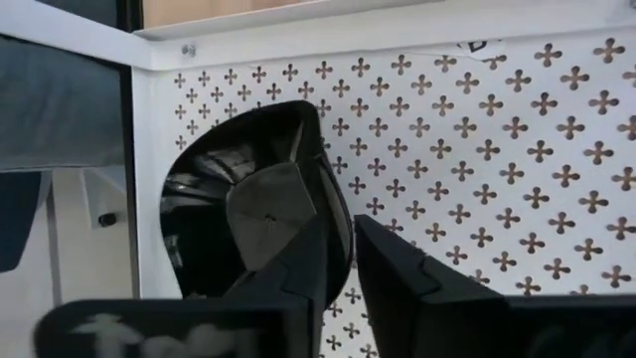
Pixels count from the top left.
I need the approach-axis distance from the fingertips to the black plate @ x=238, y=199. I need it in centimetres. It's 3.4 cm.
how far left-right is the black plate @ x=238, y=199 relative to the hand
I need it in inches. About 1.8 in to the left.
